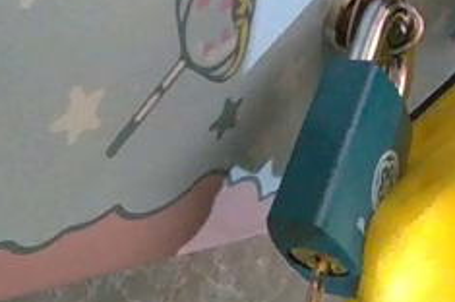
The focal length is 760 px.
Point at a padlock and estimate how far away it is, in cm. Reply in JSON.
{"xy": [345, 163], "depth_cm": 9.3}
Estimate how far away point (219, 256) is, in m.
0.262
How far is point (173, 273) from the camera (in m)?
0.237
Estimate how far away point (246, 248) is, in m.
0.279
